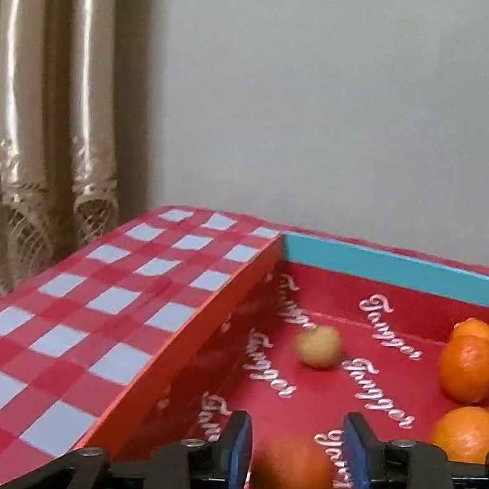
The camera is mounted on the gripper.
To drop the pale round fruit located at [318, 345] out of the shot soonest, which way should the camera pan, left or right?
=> Left
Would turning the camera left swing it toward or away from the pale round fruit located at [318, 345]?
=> Away from
